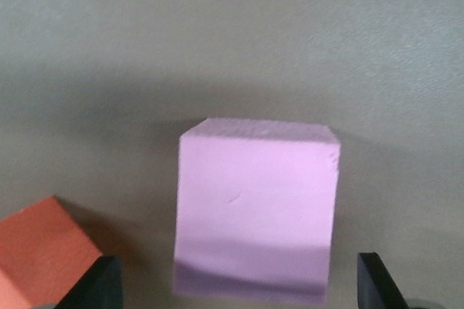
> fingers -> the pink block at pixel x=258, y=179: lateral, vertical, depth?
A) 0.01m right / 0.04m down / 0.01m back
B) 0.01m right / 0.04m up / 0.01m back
B)
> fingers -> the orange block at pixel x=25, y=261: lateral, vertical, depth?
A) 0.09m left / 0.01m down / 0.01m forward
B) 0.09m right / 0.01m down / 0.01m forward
A)
